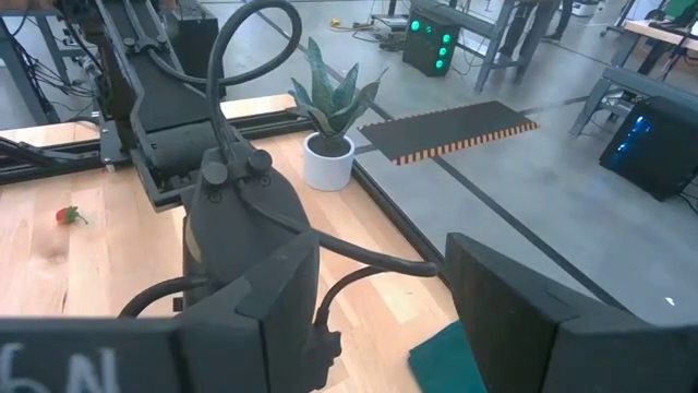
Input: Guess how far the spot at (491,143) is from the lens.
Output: around 2.69 m
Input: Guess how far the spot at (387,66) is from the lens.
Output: around 3.73 m
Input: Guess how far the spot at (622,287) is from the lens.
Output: around 1.73 m
